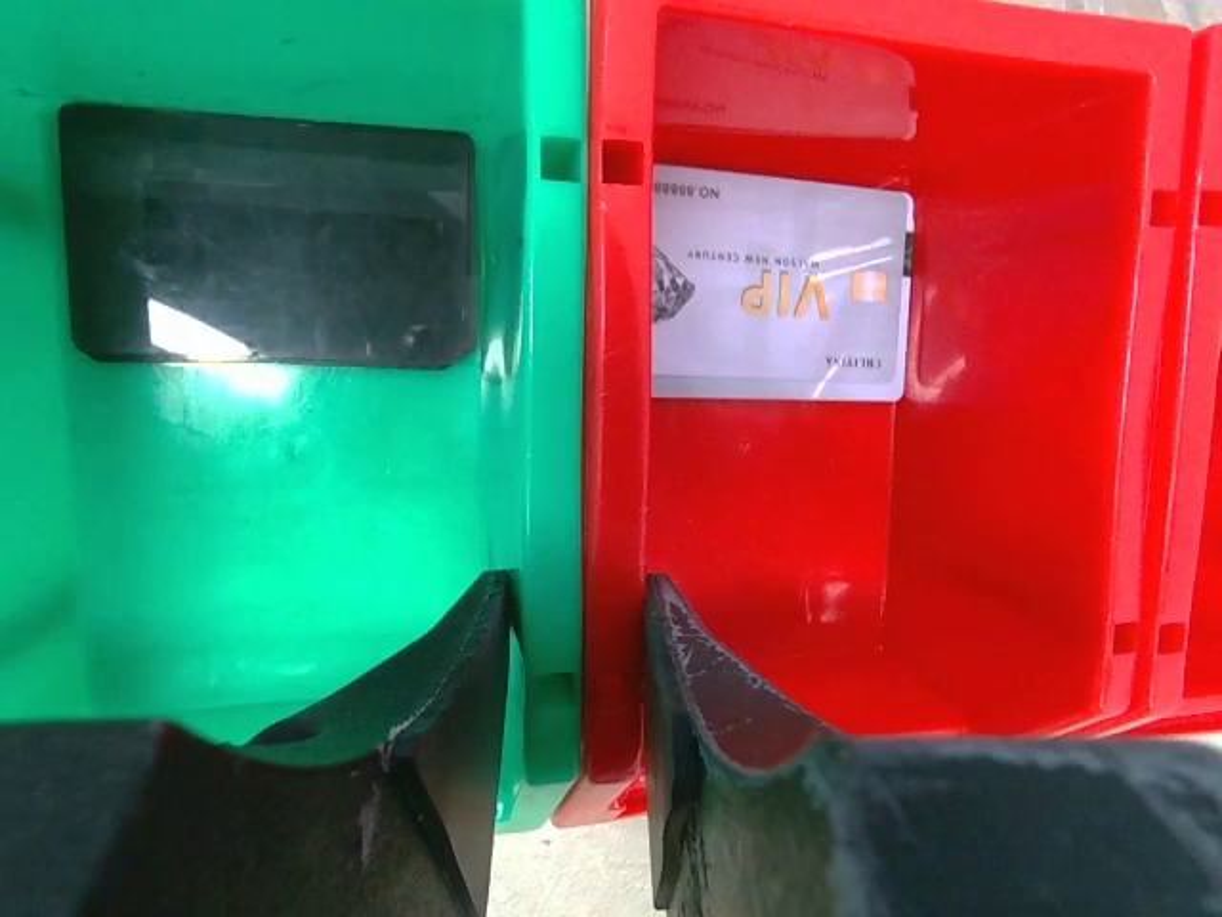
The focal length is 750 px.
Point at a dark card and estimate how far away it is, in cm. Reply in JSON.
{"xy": [268, 234], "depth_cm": 17.4}
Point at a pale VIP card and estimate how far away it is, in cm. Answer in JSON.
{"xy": [779, 283], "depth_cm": 19.7}
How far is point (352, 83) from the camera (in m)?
0.163
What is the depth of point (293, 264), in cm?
17.7
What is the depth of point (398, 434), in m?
0.191
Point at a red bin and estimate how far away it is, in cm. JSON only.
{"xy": [764, 554], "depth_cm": 21.4}
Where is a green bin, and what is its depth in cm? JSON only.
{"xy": [287, 497], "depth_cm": 18.7}
